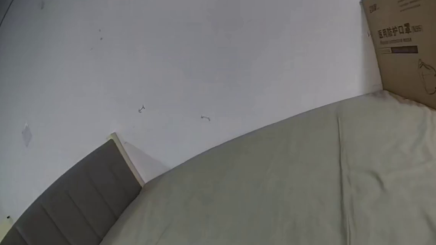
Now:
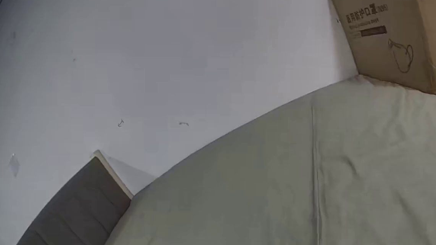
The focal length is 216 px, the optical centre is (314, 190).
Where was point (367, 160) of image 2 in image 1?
[394, 176]
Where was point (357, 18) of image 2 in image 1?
[389, 34]
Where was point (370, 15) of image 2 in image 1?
[403, 34]
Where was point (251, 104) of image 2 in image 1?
[275, 108]
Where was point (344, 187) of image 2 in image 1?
[372, 200]
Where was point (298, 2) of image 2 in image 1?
[331, 12]
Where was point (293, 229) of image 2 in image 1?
[321, 235]
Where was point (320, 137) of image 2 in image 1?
[347, 149]
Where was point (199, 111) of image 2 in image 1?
[223, 107]
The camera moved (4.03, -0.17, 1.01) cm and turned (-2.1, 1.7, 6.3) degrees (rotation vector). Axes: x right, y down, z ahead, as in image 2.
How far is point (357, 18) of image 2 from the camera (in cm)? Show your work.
In image 1: (389, 34)
Lens distortion: too large to triangulate
Depth by eye: about 69.3 cm
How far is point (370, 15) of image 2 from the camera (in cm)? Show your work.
In image 1: (403, 34)
Lens distortion: too large to triangulate
Depth by eye: about 60.4 cm
